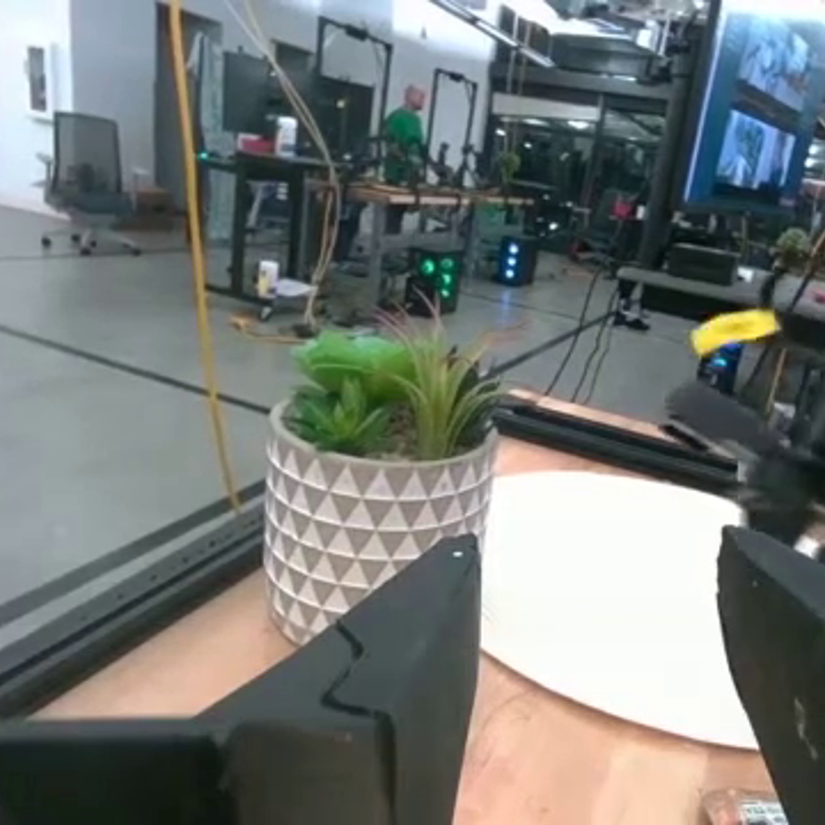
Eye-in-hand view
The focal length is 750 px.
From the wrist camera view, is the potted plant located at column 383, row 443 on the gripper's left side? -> yes
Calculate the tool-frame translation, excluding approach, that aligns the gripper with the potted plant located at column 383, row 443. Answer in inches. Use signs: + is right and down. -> [-3.5, 3.7]
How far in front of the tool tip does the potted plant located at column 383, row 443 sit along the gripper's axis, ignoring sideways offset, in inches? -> 11.2
